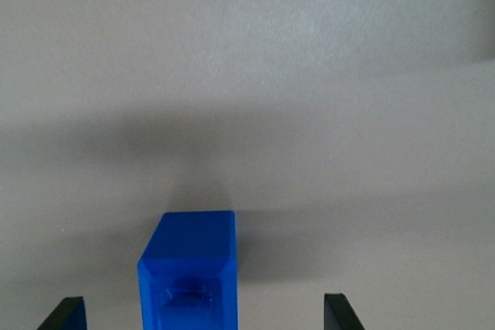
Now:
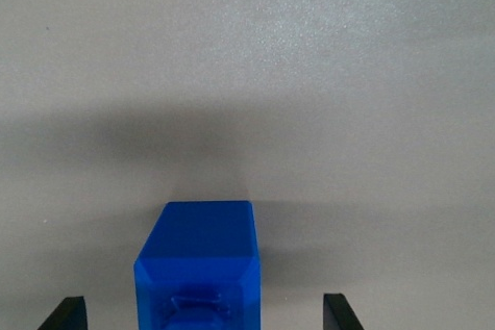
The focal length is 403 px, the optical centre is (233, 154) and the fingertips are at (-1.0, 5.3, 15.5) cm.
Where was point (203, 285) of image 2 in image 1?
[191, 279]
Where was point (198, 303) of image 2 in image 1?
[187, 293]
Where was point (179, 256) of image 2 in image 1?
[173, 257]
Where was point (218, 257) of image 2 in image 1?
[203, 257]
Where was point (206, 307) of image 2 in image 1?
[193, 296]
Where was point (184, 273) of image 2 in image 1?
[177, 270]
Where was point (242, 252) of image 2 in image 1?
[222, 252]
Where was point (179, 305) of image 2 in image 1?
[172, 295]
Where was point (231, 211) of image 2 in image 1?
[217, 219]
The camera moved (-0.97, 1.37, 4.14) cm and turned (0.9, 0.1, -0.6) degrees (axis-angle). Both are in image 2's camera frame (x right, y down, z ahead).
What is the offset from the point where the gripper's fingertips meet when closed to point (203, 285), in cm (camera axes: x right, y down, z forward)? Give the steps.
In image 1: (191, 279)
Lens distortion: small
Without the rotation = (191, 279) rotated by (-0.9, -0.1, 0.6) degrees = (189, 286)
Shift in x = 189 − 203 = -14 px
Pixels from centre = 189 − 233 = -44 px
Depth = (focal length × move right − pixels from centre × move ahead) ÷ shift = (403 × (-0.97) − (-44) × 4.14) ÷ (-14) = (-390.91 − (-182.16)) ÷ (-14) = -208.75 ÷ (-14) = 14.9 cm
Right of the camera = (x − centre x) × depth ÷ focal length = (203 − 233) × 14.9 ÷ 403 = -1.1 cm
Down from the camera = (y − centre y) × depth ÷ focal length = (285 − 154) × 14.9 ÷ 403 = 4.8 cm
Offset = (right, down, depth) − fingertips = (-1.1, 4.8, 14.9) − (-1.0, 5.3, 15.5) = (-0.1, -0.5, -0.6) cm
Would the fingertips close on that exact spot? yes
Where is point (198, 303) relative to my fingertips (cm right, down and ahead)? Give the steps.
In image 1: (187, 293)
Lens distortion: small
Without the rotation = (187, 293) rotated by (-0.9, -0.1, 0.6) degrees = (185, 300)
Shift in x = 185 − 198 = -13 px
Pixels from centre = 185 − 233 = -48 px
Depth = (focal length × move right − pixels from centre × move ahead) ÷ shift = (403 × (-0.97) − (-48) × 4.14) ÷ (-13) = (-390.91 − (-198.72)) ÷ (-13) = -192.19 ÷ (-13) = 14.8 cm
Right of the camera = (x − centre x) × depth ÷ focal length = (198 − 233) × 14.8 ÷ 403 = -1.3 cm
Down from the camera = (y − centre y) × depth ÷ focal length = (303 − 154) × 14.8 ÷ 403 = 5.5 cm
Offset = (right, down, depth) − fingertips = (-1.3, 5.5, 14.8) − (-1.0, 5.3, 15.5) = (-0.3, 0.2, -0.7) cm
Would the fingertips close on that exact spot? yes
